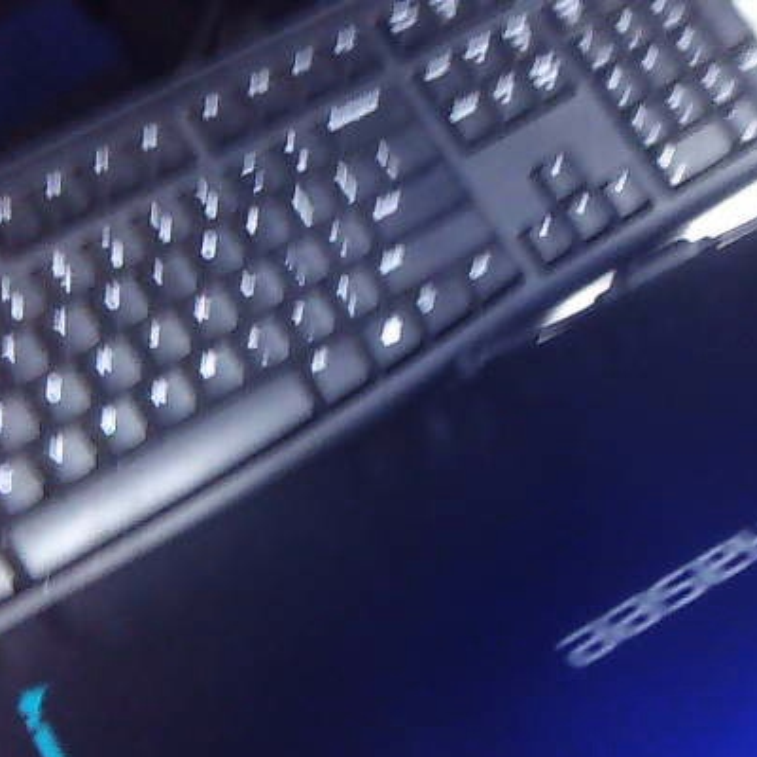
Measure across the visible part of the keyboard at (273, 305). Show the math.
Actual span ≈ 14.6 cm
Edges: (150, 92), (347, 432)
Apparent span = √((347 - 150)² + (432 - 92)²) = 393 px
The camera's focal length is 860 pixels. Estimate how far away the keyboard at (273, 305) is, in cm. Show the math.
Distance from the camera = focal length × actual span / apparent span = 860 × 14.6 / 393 = 31.9 cm
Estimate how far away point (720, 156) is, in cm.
35.4
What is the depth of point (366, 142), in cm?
32.9
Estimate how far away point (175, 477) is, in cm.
29.3
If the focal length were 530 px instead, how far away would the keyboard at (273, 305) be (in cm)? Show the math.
Distance from the camera = focal length × actual span / apparent span = 530 × 14.6 / 393 = 19.7 cm
